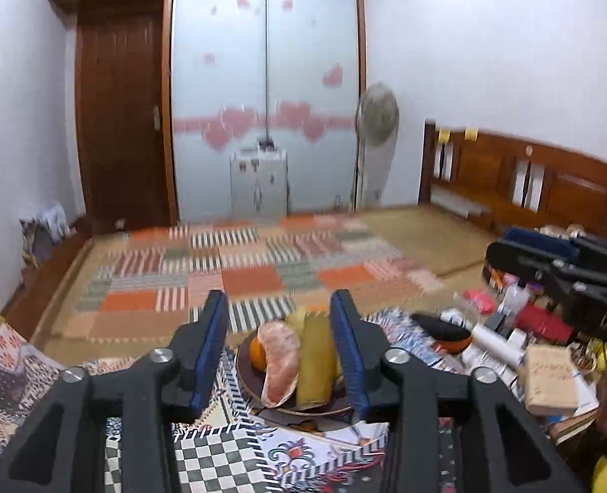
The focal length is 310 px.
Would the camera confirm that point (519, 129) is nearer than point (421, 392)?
No

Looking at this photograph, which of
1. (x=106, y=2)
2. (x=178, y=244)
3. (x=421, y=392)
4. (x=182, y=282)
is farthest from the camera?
(x=106, y=2)

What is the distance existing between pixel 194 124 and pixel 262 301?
158.6cm

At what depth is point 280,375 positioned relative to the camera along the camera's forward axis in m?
0.316

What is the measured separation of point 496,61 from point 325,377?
5.239 ft

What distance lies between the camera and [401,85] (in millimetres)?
1811

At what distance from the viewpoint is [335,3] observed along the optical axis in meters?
1.842

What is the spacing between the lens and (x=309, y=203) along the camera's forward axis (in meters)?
2.415

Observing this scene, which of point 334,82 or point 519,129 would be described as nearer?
point 519,129

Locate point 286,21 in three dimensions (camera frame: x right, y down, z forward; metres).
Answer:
(-0.096, -1.649, 1.799)

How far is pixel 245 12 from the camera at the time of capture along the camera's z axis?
1.682 meters

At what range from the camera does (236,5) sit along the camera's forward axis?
163.6 centimetres

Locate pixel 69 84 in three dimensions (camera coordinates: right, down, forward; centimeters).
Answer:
(-205.0, -139.9, 180.8)

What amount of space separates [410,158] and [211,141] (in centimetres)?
139.3

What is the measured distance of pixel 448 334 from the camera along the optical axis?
560 mm

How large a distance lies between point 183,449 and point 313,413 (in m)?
0.147

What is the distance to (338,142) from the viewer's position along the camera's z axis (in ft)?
7.573

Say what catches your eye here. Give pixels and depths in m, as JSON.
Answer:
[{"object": "peeled pomelo segment", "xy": [280, 362], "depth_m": 0.324}, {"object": "patterned cloth", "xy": [226, 462], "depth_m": 0.250}]
